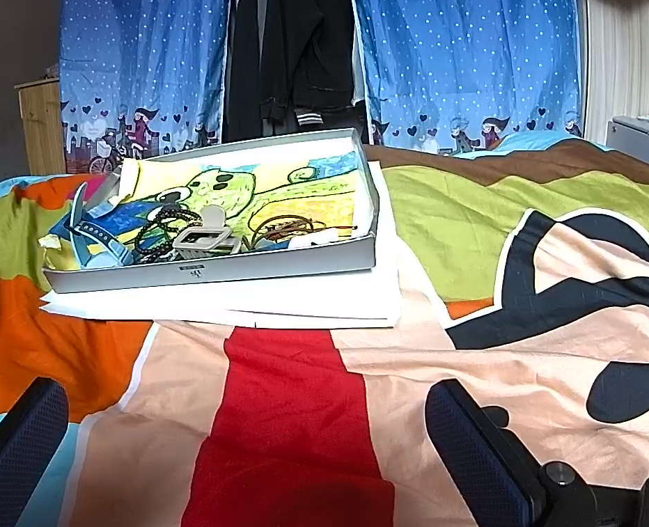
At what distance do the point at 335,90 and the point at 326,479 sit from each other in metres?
1.180

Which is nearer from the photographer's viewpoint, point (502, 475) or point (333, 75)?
point (502, 475)

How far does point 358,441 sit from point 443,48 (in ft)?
3.541

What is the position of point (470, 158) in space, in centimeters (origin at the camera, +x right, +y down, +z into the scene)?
(23.4, -16.2, 63.6)

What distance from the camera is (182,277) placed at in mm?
378

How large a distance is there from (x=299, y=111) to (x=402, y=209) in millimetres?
895

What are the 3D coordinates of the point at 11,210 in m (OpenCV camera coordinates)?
(-0.481, -0.084, 0.533)

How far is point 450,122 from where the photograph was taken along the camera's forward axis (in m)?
1.120

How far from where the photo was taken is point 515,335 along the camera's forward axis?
36.0cm

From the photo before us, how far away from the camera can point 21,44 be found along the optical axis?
1852mm

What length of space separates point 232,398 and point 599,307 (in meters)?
0.358

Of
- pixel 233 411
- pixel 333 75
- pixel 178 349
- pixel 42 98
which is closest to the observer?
pixel 233 411

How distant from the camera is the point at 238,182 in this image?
1.755 feet

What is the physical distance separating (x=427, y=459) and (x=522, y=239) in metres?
0.269

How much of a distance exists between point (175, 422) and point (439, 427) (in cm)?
24.4

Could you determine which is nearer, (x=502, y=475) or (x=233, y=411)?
(x=502, y=475)

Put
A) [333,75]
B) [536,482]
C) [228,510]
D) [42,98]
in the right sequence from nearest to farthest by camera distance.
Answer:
1. [536,482]
2. [228,510]
3. [333,75]
4. [42,98]

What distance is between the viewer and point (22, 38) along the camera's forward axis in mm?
1850

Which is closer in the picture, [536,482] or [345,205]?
[536,482]

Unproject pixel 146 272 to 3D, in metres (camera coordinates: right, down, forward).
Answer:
(-0.164, 0.009, 0.374)

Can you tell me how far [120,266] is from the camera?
1.218 ft

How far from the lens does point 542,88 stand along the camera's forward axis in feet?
3.228

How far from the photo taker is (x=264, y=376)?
1.071 ft
